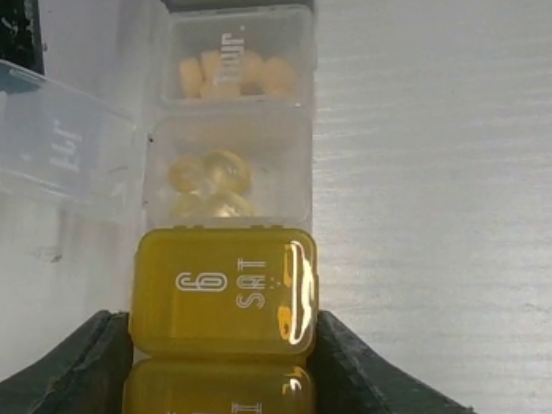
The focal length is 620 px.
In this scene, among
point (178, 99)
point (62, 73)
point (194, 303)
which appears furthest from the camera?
point (62, 73)

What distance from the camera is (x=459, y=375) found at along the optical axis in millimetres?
149

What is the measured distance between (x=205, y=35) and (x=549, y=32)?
93mm

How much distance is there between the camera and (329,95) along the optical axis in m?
0.17

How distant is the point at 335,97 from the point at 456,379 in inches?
3.14

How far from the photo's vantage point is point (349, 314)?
0.508 ft

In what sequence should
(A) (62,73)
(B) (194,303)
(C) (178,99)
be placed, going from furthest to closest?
(A) (62,73) > (C) (178,99) > (B) (194,303)

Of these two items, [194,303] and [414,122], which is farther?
[414,122]

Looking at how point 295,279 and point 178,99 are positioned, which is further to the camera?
point 178,99

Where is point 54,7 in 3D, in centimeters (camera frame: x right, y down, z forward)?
(-6.8, -6.1, 19.0)

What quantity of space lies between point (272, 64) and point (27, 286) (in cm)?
8.6

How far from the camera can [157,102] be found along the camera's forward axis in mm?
153

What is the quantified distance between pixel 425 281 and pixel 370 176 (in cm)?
3.1

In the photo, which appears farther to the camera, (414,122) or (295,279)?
(414,122)

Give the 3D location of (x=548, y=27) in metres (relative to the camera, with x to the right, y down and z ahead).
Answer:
(0.073, -0.048, 0.178)

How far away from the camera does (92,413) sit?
0.340ft

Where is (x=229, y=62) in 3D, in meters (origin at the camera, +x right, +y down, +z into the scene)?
(-0.012, -0.035, 0.155)

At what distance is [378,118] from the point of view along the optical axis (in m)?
0.17

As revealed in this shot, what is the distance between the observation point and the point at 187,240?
0.14 m

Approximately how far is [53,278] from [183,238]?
47 millimetres

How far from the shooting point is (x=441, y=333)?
0.15 m

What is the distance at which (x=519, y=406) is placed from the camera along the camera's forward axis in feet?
0.48

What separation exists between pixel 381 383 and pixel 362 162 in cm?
8.0
